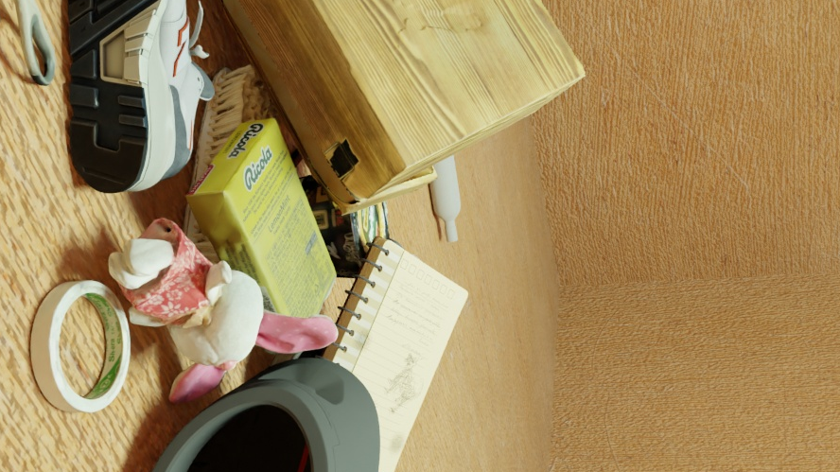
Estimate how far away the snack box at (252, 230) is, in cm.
76.0
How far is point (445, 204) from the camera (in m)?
1.601
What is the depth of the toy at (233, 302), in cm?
67.7
